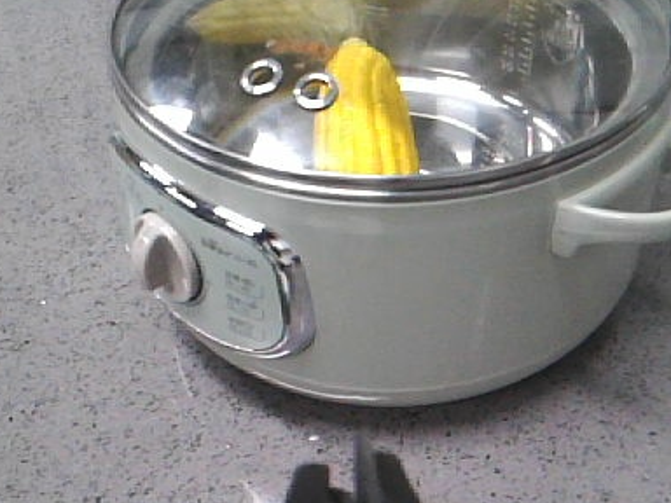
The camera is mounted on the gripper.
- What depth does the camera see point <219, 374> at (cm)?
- 40.8 cm.
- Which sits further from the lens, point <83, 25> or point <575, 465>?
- Point <83, 25>.
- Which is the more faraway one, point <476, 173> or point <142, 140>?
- Point <142, 140>.
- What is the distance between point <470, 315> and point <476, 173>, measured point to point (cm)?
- 6.4 cm.
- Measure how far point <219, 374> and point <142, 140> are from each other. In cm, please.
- 12.6 cm.
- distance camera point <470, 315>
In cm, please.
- 32.8 cm.
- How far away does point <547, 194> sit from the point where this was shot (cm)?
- 30.0 cm.
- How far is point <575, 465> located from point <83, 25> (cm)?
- 49.4 cm.
